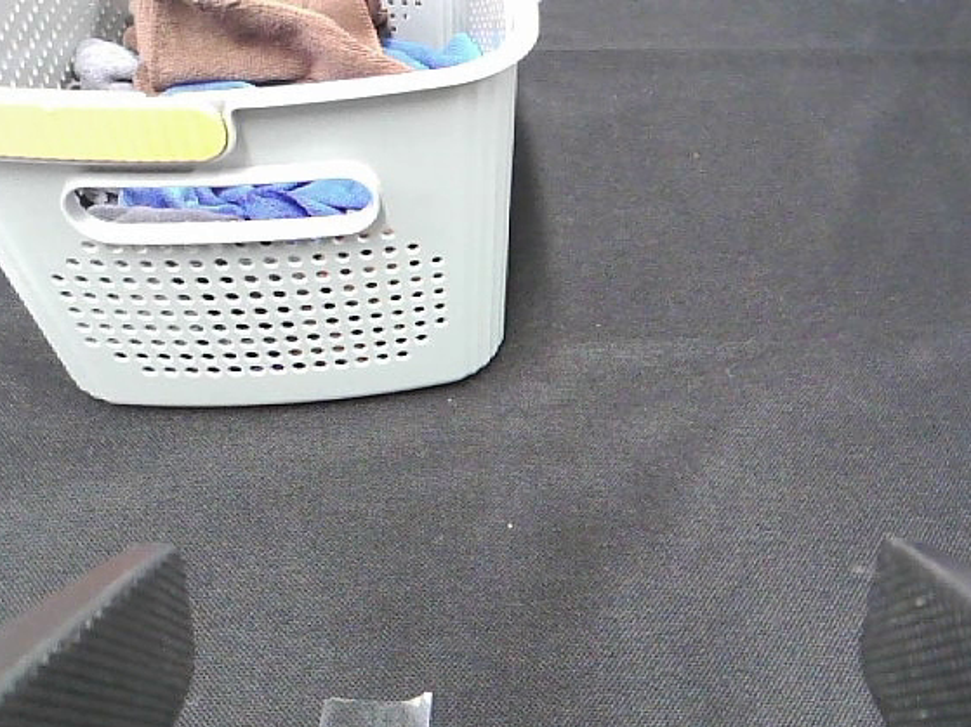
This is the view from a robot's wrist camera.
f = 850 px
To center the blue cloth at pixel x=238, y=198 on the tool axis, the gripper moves 138 mm to the left and 5 mm up.
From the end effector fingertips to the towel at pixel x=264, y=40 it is 417 mm.
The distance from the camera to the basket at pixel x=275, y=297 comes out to 378 mm.
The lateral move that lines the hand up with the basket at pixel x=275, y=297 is 108 mm to the left.
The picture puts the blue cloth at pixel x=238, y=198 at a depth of 422 mm.
